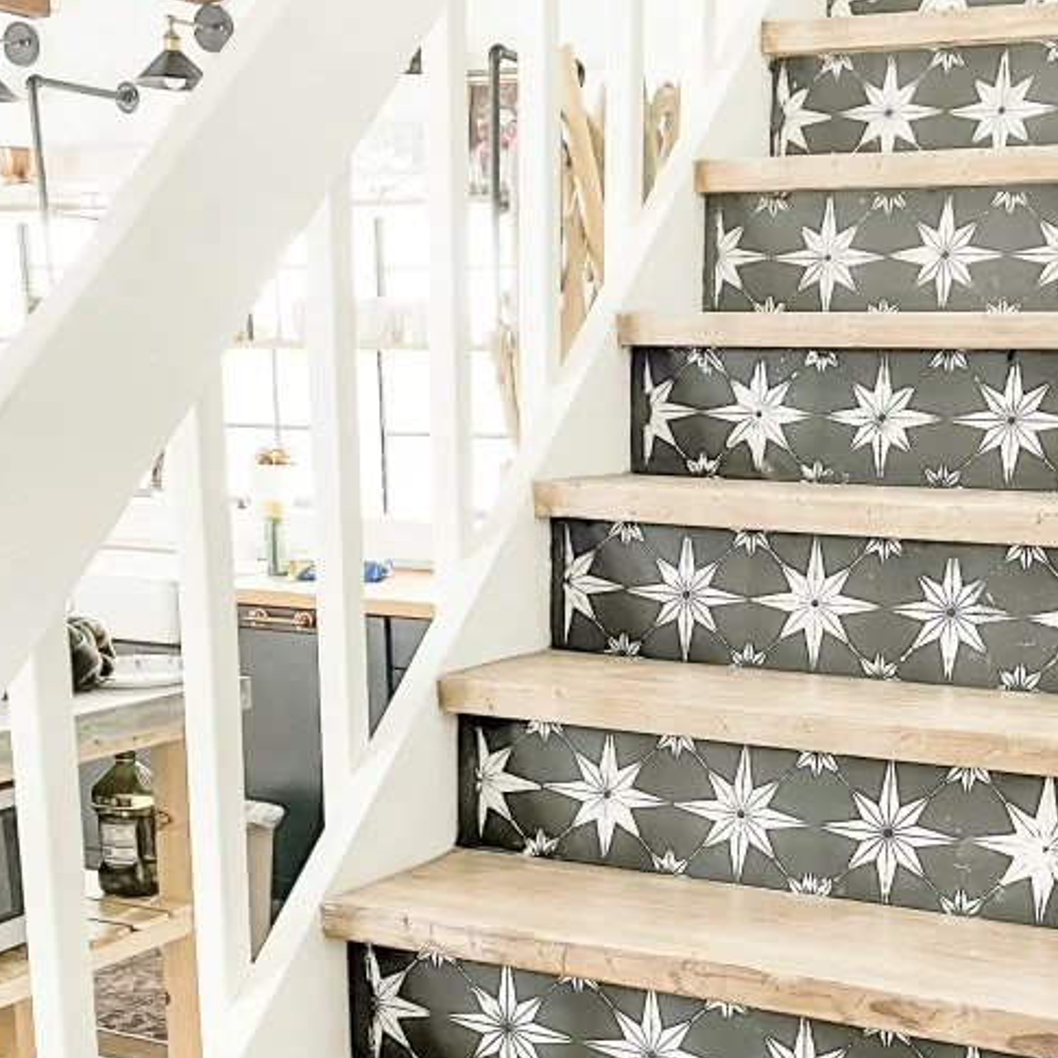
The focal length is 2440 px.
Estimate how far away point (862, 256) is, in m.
2.867
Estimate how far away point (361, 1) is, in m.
2.171
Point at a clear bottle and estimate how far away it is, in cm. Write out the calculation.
Pixel: (125, 832)
Opposite edges: (123, 755), (127, 897)
Size in pixels = sqrt((127 - 123)^2 + (897 - 755)^2) = 142 px
True size ≈ 23.7 cm
Distance = focal length * true size / size in pixels = 2440 * 23.7 / 142 = 407.2 cm
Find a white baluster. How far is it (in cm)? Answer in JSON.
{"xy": [57, 960], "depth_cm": 204.0}
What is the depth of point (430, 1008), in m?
2.345
